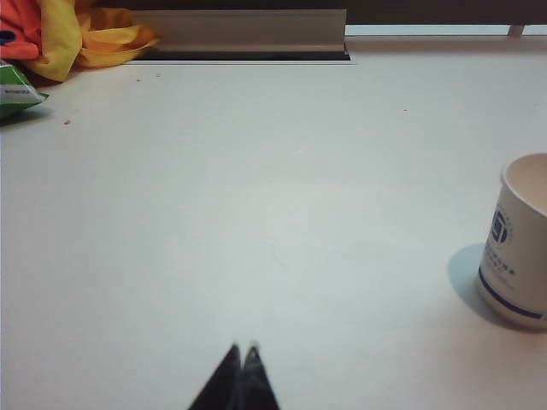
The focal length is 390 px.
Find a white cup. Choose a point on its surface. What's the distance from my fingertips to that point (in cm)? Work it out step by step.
Where the fingertips would meet: at (242, 361), depth ≈ 9.5 cm
White cup: at (519, 243), depth ≈ 20.6 cm
Forward = object depth - fingertip depth = 20.6 - 9.5 = 11.1 cm
Right of the fingertips ≈ 13.5 cm
Down from the fingertips ≈ -1.8 cm
Straight-line distance = √(forward² + right² + down²) = √(11.1² + 13.5² + (-1.8)²) = 17.6 cm
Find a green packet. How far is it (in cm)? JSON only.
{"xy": [15, 93], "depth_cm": 45.1}
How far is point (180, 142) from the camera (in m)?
0.422
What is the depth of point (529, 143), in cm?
40.6
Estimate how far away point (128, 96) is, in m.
0.523
